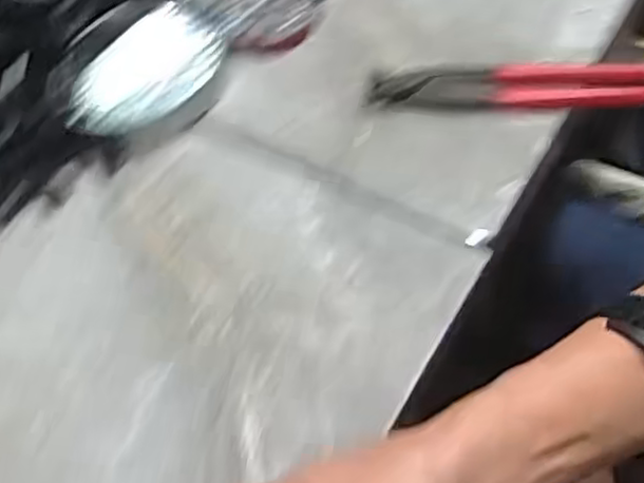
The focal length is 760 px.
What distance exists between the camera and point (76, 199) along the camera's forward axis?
1.655ft

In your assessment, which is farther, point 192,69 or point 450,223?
point 192,69

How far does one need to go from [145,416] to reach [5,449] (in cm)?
7.1

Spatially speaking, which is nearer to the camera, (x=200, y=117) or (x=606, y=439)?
(x=606, y=439)

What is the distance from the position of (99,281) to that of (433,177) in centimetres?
22.0

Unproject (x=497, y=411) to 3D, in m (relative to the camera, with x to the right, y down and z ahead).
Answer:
(0.071, 0.068, 0.302)

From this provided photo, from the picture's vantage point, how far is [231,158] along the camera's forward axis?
518 millimetres

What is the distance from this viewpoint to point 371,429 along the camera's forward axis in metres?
0.404

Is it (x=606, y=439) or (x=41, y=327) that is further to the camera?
(x=41, y=327)

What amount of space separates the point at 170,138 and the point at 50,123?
0.078 meters

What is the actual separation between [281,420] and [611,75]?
32.6 centimetres

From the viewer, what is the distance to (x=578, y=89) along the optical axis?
511 mm

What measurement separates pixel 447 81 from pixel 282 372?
9.46 inches

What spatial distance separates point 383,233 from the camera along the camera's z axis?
469mm

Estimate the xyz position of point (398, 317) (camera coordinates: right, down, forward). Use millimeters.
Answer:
(45, 45, 440)

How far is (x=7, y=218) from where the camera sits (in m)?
0.498

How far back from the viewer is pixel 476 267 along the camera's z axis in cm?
45.5

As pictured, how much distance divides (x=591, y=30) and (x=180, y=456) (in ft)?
1.356

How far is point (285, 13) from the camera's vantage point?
59.0 cm

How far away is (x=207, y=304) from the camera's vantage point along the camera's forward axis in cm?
45.8

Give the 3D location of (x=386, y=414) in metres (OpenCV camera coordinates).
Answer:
(0.035, 0.093, 0.408)

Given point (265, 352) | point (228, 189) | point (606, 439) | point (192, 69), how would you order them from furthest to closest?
point (192, 69), point (228, 189), point (265, 352), point (606, 439)

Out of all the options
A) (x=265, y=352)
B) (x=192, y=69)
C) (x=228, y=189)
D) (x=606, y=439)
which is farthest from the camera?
(x=192, y=69)
